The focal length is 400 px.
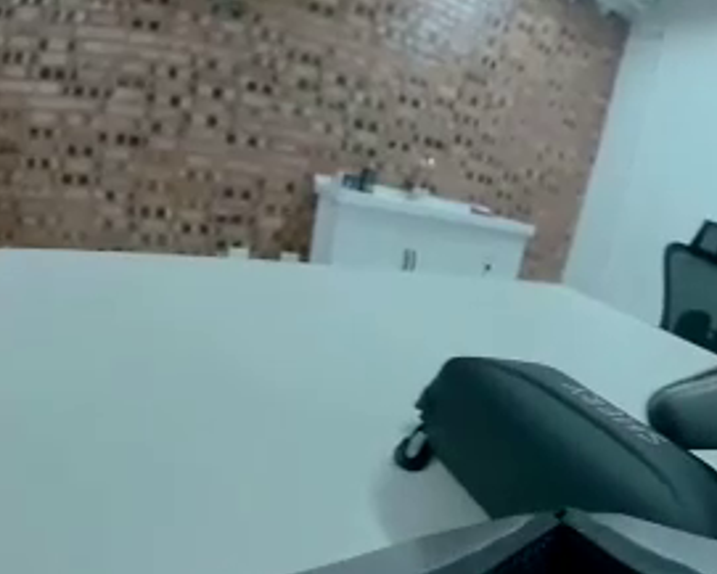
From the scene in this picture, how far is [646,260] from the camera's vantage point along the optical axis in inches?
77.41

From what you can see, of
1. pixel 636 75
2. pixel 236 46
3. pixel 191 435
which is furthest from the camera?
pixel 636 75

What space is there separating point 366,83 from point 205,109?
740 millimetres

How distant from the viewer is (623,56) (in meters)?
2.203

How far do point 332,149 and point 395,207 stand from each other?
561 millimetres

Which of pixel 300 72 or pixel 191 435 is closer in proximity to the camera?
pixel 191 435

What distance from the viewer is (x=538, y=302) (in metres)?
0.509

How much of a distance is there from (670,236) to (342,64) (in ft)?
6.569

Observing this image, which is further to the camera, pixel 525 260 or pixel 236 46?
pixel 525 260

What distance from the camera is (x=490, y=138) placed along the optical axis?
7.244ft

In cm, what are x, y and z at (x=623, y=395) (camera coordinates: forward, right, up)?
(26.4, 20.3, -8.9)

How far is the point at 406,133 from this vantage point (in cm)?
209.1

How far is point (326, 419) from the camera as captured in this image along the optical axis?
0.784 feet

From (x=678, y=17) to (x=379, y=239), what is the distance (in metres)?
2.406

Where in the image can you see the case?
[562, 435]

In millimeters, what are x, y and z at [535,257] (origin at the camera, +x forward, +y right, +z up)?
(2543, 1165, 214)

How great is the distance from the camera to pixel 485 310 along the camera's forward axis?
0.445m

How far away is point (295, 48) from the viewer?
184.4cm
